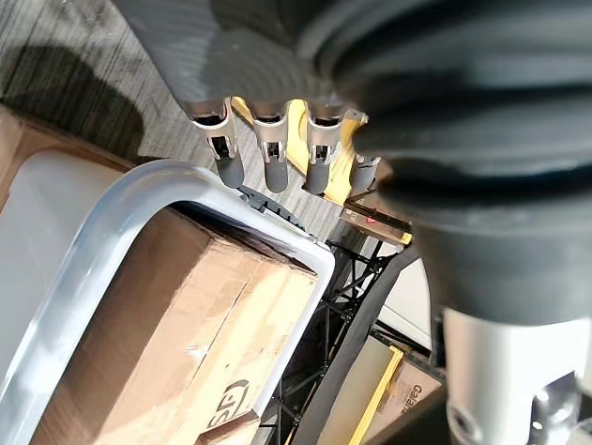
1. what depth is the surface at (170, 155) at
a) 136.2 centimeters b) 261.3 centimeters c) 71.0 centimeters
c
2. Tell me how far into the scene the surface at (233, 13) sits, measured from the camera.
a) 6.6 centimeters b) 3.3 centimeters c) 1.7 centimeters
a
3. At what distance from the camera does the surface at (462, 233) appear?
a) 1.2 centimeters b) 3.2 centimeters c) 1.9 centimeters d) 5.4 centimeters
d
4. How far from the camera would you say the surface at (81, 62) is?
a) 35.7 centimeters b) 51.6 centimeters c) 24.8 centimeters
b
5. How far does the camera sit from the surface at (164, 46)?
a) 7.9 centimeters b) 15.0 centimeters c) 2.2 centimeters d) 4.1 centimeters
a
